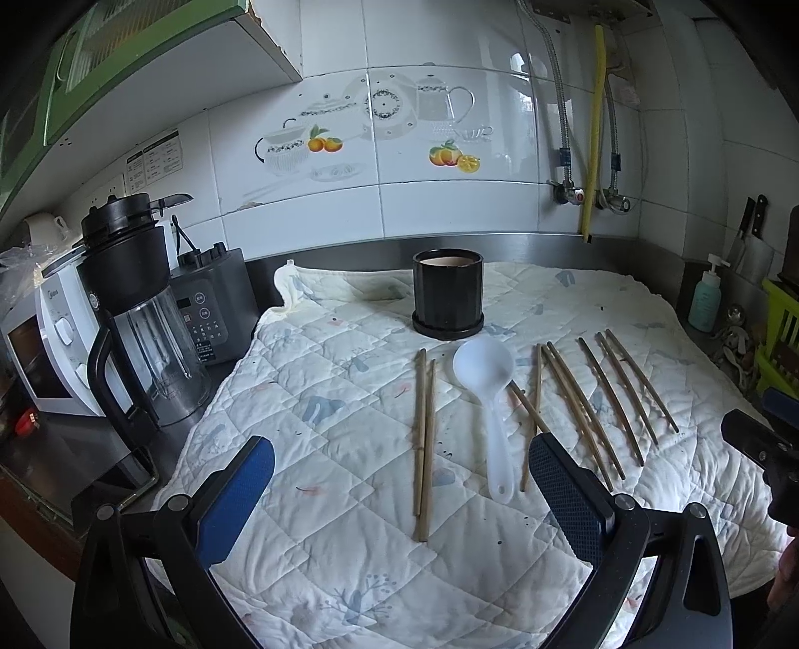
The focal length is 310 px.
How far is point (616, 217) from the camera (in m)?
0.568
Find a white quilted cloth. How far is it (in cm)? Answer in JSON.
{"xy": [325, 564], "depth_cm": 18.3}
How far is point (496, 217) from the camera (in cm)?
57.2
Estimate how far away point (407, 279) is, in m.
0.589
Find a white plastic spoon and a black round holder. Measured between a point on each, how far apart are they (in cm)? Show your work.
White plastic spoon: pixel (484, 361), depth ≈ 37.0 cm
Black round holder: pixel (448, 275), depth ≈ 40.1 cm
Offset across the image ≈ 12.0 cm
Depth offset = 40.1 - 37.0 = 3.1 cm
Straight-line distance = sqrt(offset across the image^2 + depth offset^2) = sqrt(12.0^2 + 3.1^2) = 12.4 cm
